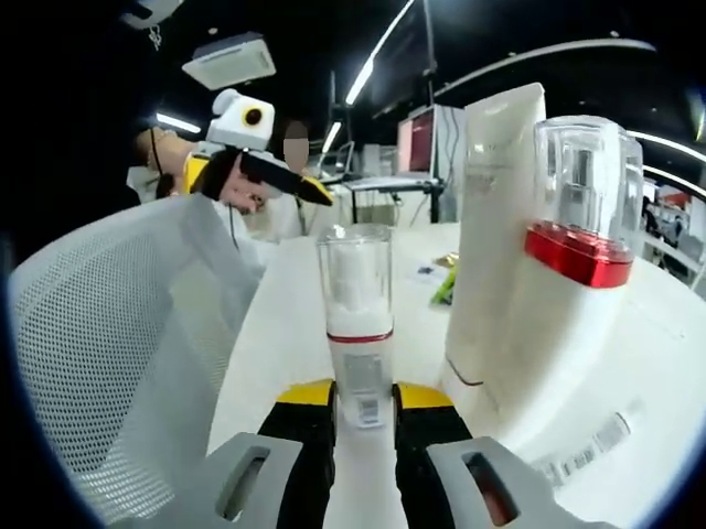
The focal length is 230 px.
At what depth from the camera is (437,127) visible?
564mm

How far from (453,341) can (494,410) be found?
53mm

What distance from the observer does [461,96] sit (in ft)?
10.599

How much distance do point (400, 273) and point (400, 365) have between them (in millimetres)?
186

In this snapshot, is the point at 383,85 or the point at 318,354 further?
the point at 383,85

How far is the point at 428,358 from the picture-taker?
185 mm

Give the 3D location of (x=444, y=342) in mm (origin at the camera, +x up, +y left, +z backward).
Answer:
(-64, -72, -203)

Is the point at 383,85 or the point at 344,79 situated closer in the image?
the point at 383,85

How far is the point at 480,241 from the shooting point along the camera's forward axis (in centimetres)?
10.3

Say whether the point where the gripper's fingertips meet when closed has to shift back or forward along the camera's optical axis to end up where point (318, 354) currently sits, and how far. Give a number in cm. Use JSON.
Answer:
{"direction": "forward", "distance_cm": 6.8}

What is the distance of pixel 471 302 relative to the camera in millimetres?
112

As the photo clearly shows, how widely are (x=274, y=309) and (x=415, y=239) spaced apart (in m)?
0.366

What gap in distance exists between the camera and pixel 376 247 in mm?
77

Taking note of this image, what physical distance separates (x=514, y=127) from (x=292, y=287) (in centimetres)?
31.7

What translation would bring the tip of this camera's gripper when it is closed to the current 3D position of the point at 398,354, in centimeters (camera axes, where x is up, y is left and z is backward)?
(-1.4, -1.6, -6.5)

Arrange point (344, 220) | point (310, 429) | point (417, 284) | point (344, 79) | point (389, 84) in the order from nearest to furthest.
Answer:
point (310, 429), point (417, 284), point (389, 84), point (344, 220), point (344, 79)

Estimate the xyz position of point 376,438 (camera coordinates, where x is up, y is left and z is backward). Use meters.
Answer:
(-0.103, -0.006, -0.120)

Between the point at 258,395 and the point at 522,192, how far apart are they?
207mm

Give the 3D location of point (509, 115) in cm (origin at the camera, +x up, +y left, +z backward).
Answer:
(6.7, -6.0, -6.8)

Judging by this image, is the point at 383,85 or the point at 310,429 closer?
the point at 310,429

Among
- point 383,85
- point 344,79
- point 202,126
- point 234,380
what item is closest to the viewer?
point 234,380

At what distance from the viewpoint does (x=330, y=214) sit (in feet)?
6.111

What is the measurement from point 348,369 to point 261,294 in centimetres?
25.4

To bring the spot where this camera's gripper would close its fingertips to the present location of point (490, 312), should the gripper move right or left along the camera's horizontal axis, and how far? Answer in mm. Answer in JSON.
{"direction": "right", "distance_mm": 47}

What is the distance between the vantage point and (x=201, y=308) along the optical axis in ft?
0.732

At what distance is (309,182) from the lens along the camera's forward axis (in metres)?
0.250

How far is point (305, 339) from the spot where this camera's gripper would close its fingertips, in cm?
11.3
